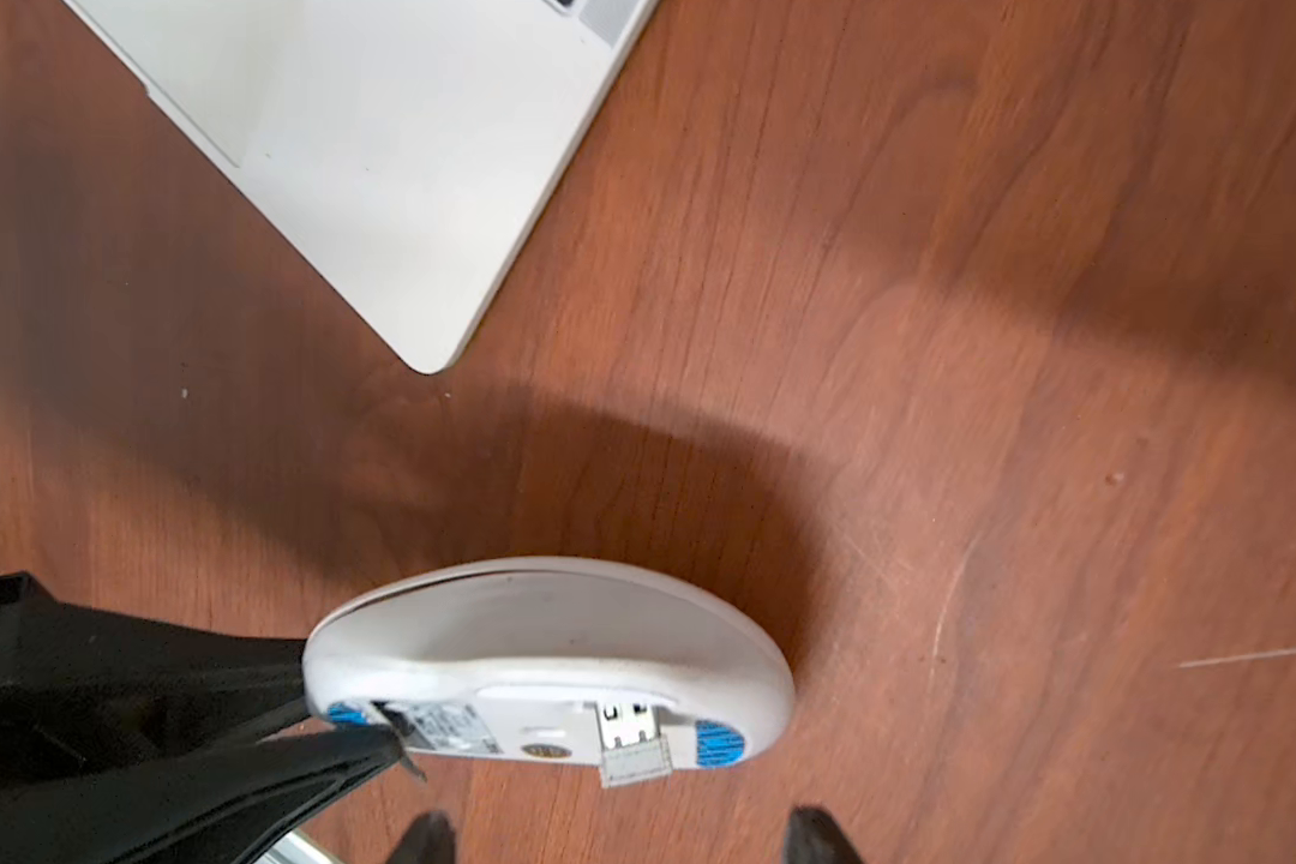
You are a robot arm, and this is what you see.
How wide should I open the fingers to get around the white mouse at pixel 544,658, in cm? I'd say 4.6 centimetres.
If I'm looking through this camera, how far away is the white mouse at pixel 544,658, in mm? I'd say 167 millimetres.
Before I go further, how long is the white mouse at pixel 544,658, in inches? I make the white mouse at pixel 544,658 about 4.2 inches.
